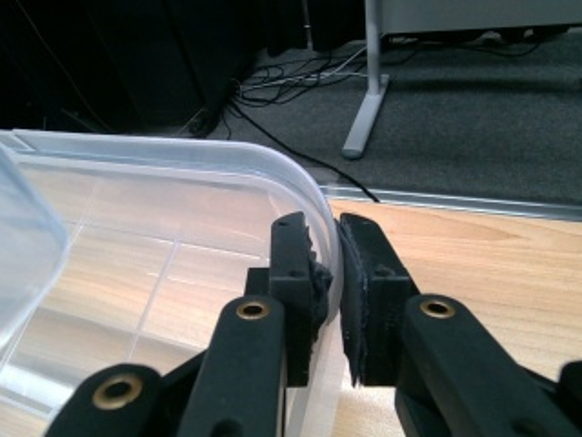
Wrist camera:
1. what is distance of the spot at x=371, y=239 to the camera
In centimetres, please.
It's 9.2cm away.
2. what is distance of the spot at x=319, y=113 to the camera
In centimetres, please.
It's 157.9cm away.
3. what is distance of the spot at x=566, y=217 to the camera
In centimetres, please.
It's 103.8cm away.
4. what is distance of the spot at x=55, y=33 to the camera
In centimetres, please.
It's 120.9cm away.
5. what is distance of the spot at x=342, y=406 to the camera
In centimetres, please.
It's 20.3cm away.
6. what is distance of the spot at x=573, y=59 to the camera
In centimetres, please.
It's 149.5cm away.
